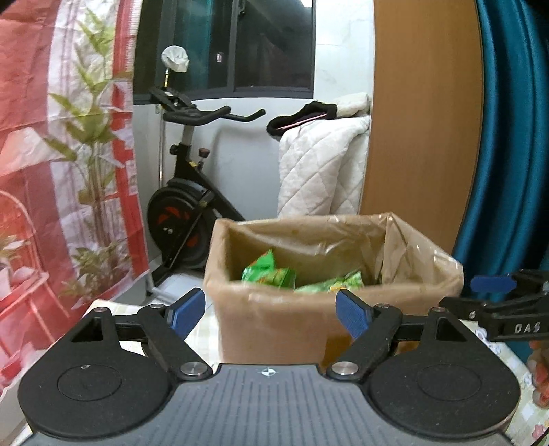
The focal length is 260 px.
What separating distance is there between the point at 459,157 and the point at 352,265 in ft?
1.442

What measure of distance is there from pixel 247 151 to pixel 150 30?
117.2cm

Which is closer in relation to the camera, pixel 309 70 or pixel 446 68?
pixel 446 68

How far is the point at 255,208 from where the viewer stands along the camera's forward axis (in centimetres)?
142.6

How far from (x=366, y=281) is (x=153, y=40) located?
6.212 ft

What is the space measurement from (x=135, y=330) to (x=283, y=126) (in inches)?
39.89

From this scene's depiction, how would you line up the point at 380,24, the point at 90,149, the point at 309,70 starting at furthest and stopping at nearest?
the point at 309,70, the point at 90,149, the point at 380,24

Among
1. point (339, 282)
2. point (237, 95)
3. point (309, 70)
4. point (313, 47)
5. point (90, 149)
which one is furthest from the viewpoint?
point (237, 95)

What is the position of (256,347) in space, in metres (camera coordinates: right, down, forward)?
(-0.014, 0.111, 0.229)

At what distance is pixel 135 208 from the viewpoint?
3.214 ft

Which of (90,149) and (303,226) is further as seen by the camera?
(90,149)

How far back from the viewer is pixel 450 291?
23.0cm

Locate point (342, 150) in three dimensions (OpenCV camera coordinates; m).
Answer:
(0.219, -0.254, 0.748)

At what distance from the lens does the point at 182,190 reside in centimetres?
118.4

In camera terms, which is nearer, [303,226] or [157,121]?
[303,226]

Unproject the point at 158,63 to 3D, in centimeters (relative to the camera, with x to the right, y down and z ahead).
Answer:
(-76.3, -113.7, 133.6)

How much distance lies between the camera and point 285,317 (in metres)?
0.213

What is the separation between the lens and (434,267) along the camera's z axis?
0.291 m

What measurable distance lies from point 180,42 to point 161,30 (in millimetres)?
190

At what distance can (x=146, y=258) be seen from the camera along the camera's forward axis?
1094 mm

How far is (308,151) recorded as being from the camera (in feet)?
2.612

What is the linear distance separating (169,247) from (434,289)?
1351mm

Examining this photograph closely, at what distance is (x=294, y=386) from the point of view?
2.12 inches
